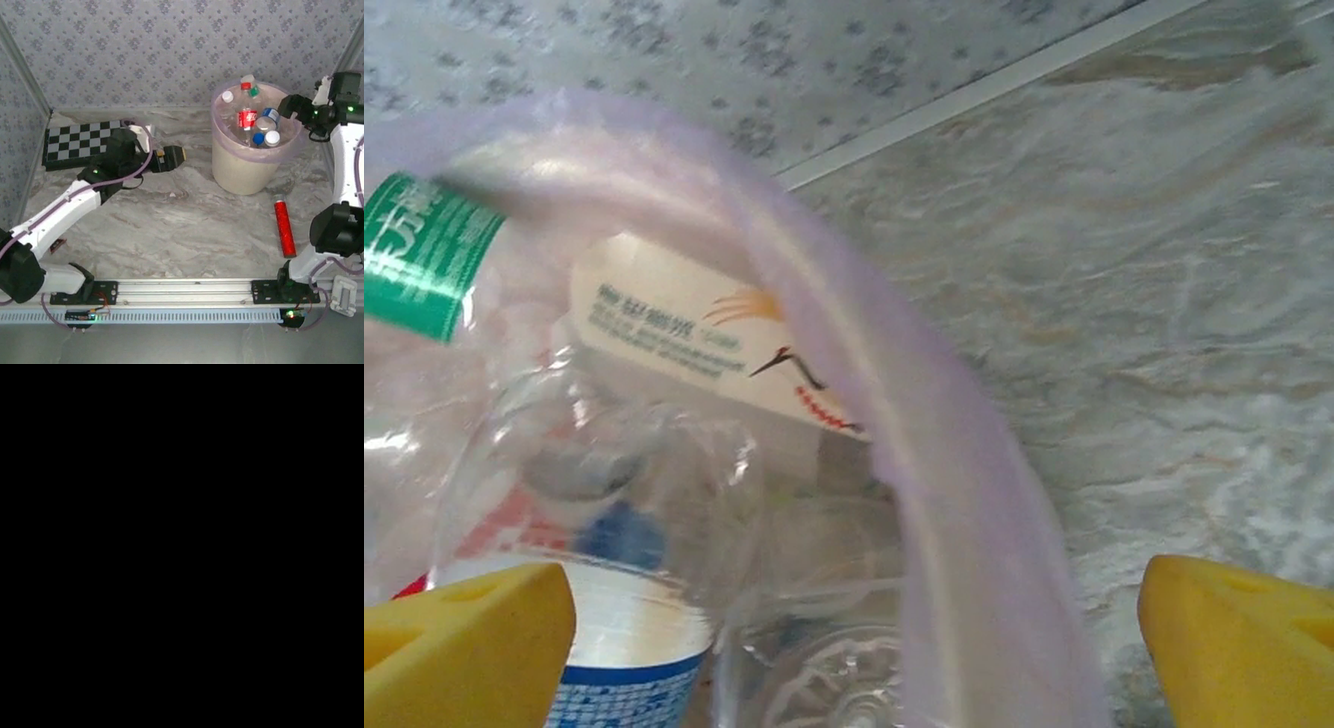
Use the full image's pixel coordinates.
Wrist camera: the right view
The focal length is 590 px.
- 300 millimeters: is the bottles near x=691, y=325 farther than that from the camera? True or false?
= False
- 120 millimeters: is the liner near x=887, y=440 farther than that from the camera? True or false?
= False
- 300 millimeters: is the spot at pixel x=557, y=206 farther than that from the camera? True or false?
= False
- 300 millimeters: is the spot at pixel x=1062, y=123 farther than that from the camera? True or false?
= True
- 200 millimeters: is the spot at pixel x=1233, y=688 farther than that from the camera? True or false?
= False
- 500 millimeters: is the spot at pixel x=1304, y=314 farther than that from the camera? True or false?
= False
